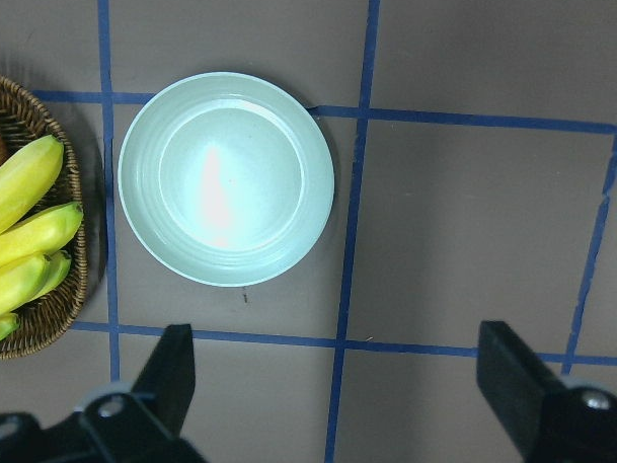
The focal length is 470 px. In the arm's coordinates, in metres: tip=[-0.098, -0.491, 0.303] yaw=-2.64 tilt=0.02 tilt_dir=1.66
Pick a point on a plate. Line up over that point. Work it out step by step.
Plate: pixel (226, 166)
Where the gripper would land: (322, 192)
Offset right in the picture ≈ -0.090 m
Offset up in the picture ≈ 0.023 m
Picture right, in the arm's axes = (cos(yaw), sin(yaw)) = (cos(-2.64), sin(-2.64)) = (-0.877, -0.481)
Picture up, in the arm's axes = (-sin(yaw), cos(yaw)) = (0.481, -0.877)
Move = offset right · picture right + offset up · picture up = -0.090 · (-0.877, -0.481) + 0.023 · (0.481, -0.877) = (0.090, 0.023) m
Goal = tip + move = (-0.098, -0.491) + (0.090, 0.023) = (-0.008, -0.468) m
Length of the move = √(0.090² + 0.023²) = 0.093 m
Lined up before moving (within 0.02 m)? 0.093 ≥ 0.02, so no
